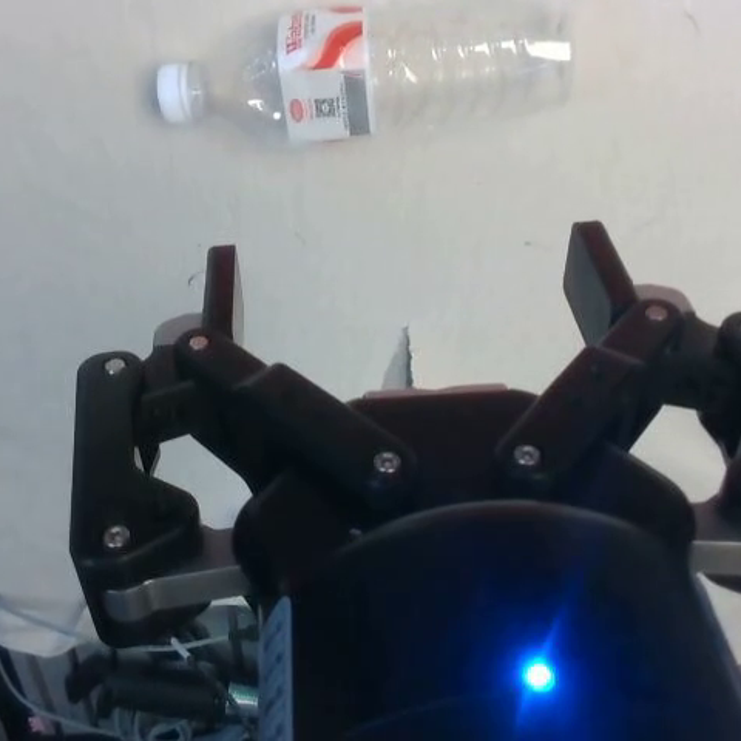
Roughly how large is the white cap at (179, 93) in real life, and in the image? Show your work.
Physical size ≈ 3.1 cm
Edge pixels: (179, 64), (179, 122)
Size in the image = 122 − 64 = 58 px
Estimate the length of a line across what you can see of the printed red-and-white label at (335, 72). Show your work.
Physical size ≈ 4.7 cm
Edge pixels: (279, 78), (368, 70)
Size in the image = √((368 − 279)² + (78 − 70)²) = 89 px
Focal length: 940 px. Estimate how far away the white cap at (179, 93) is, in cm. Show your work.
Distance from the camera = focal length × physical size ÷ size in the image = 940 × 3.1 ÷ 58 = 50.2 cm
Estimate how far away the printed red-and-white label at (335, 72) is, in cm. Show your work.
Distance from the camera = focal length × physical size ÷ size in the image = 940 × 4.7 ÷ 89 = 49.6 cm
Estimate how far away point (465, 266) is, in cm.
63.8
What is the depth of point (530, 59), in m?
0.49
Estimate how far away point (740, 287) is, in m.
0.65
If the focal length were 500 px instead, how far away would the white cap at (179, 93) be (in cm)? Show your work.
Distance from the camera = focal length × physical size ÷ size in the image = 500 × 3.1 ÷ 58 = 26.7 cm
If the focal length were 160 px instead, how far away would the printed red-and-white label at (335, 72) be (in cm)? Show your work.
Distance from the camera = focal length × physical size ÷ size in the image = 160 × 4.7 ÷ 89 = 8.4 cm
